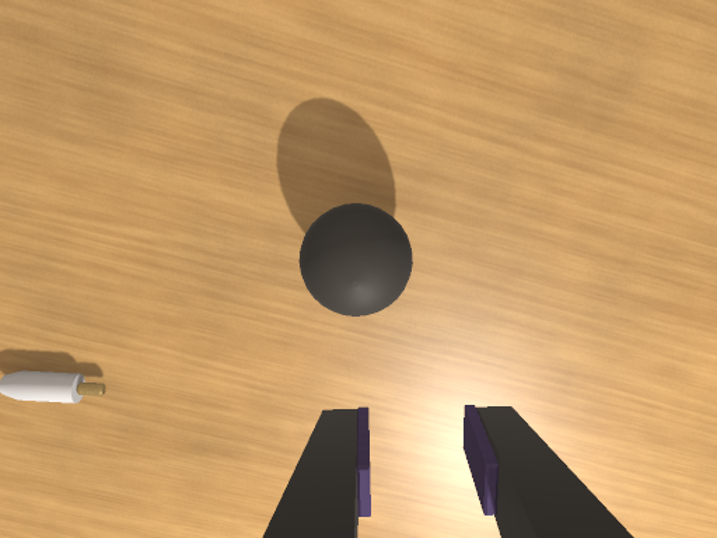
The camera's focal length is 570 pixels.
- How much extra depth does the plug seen at [49, 387] have over the ball seen at [356, 259]? Measure in cm.
- 5.5 cm.
- How much extra depth does point [41, 482] have over point [542, 275]? Measure in cm.
- 4.6 cm.
- How far does the camera sit from point [39, 331]? Measure in cm.
- 24.3 cm.
- Range to point [605, 233]? Measure in cm.
- 22.3 cm.
- Can you tell if point [668, 273] is more than 40 cm away from the camera?
- No.
- Quick check: how far is point [605, 233] from the ball seen at [356, 259]? Measure in cm.
- 10.5 cm.
- What depth does the camera see point [413, 327] at? Measure in cm.
- 24.1 cm.
